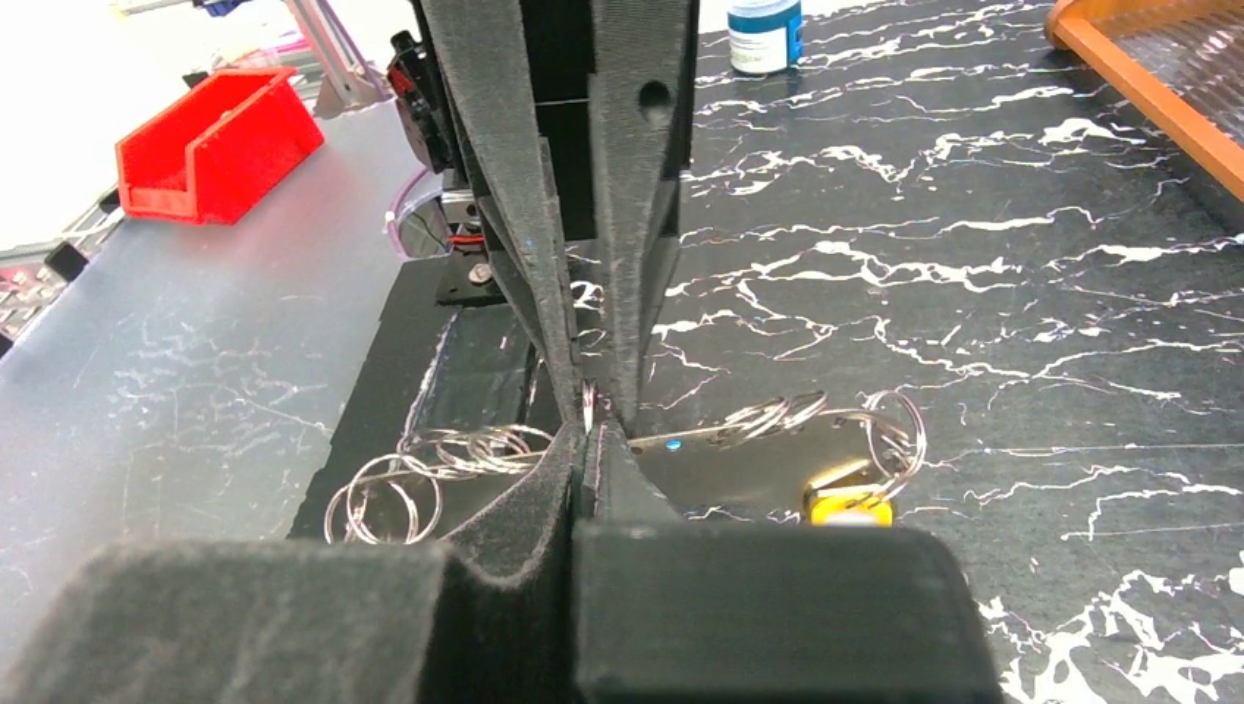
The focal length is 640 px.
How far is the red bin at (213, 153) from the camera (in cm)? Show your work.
Real size: about 19.3 cm
Edges: (132, 214), (296, 95)
Size in pixels = sqrt((296 - 132)^2 + (214 - 95)^2) = 203 px
Distance = focal length * real size / size in pixels = 640 * 19.3 / 203 = 60.8 cm
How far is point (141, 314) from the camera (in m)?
0.543
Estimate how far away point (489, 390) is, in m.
0.396
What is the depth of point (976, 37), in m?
0.534
